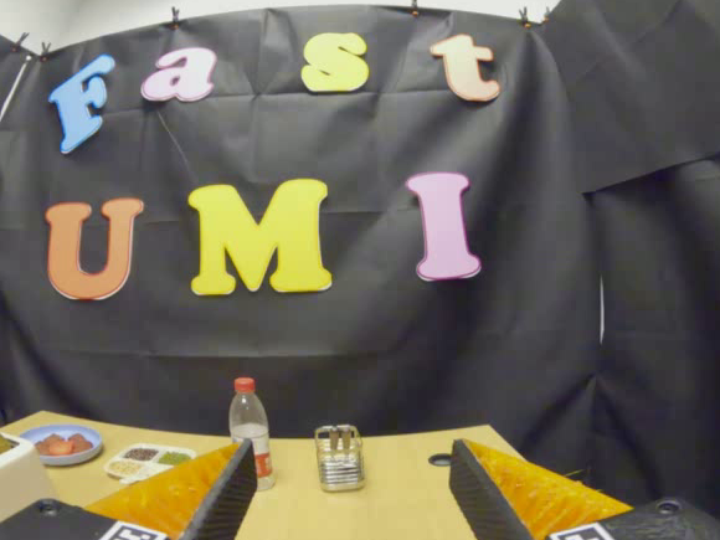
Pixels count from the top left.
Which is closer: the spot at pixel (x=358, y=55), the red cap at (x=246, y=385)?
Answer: the red cap at (x=246, y=385)
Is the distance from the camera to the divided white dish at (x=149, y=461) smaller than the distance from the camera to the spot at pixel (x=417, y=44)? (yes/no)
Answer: yes
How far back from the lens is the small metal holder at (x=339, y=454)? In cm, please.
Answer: 59.7 cm
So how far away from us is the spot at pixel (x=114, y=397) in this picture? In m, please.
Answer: 0.878 m
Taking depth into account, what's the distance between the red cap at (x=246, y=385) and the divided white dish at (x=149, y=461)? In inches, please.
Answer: 12.3 in
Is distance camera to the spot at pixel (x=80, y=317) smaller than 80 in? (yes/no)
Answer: yes
